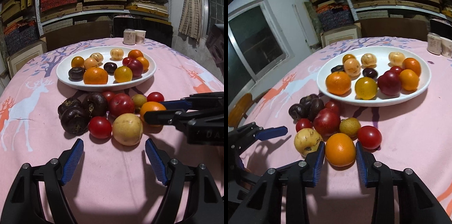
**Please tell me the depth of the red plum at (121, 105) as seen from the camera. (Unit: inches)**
roughly 5.6 inches

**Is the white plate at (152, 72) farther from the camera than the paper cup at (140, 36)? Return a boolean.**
false

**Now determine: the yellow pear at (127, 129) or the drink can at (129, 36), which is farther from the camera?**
the drink can

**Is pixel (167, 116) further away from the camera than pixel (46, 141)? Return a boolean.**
false

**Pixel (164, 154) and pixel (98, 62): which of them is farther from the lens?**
pixel (98, 62)

